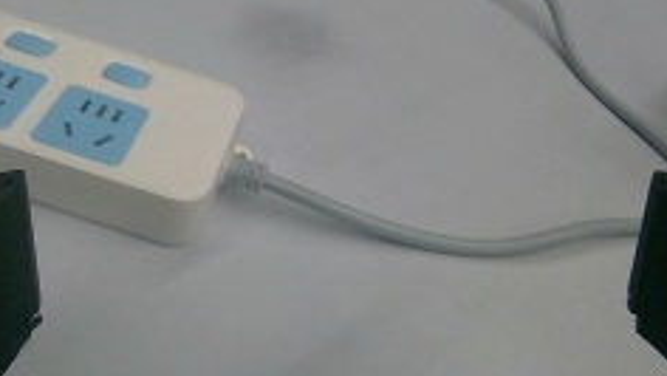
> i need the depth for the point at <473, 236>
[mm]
285 mm.
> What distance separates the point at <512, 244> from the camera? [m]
0.281 m.
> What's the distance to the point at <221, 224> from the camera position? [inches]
9.7 in.
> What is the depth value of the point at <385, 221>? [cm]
26.3 cm.
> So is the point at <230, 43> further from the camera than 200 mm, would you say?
Yes.
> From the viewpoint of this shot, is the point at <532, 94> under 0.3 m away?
No.
